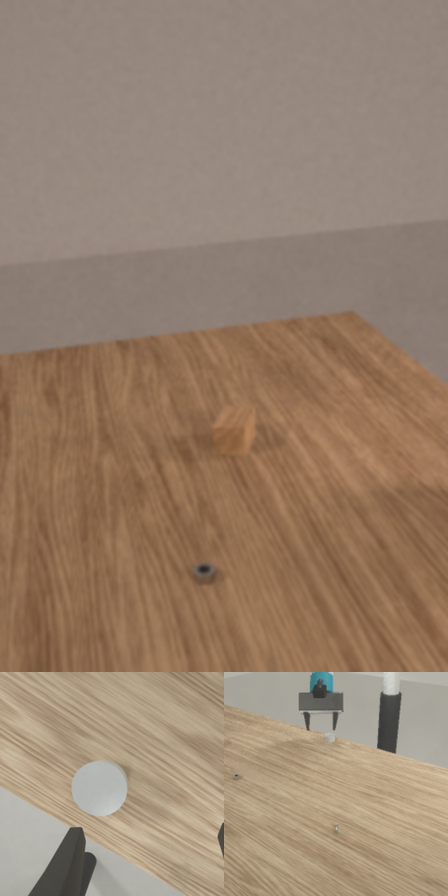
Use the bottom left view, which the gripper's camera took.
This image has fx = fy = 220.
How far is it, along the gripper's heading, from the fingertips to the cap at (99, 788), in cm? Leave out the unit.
1.9
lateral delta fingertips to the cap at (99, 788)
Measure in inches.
1.1 left
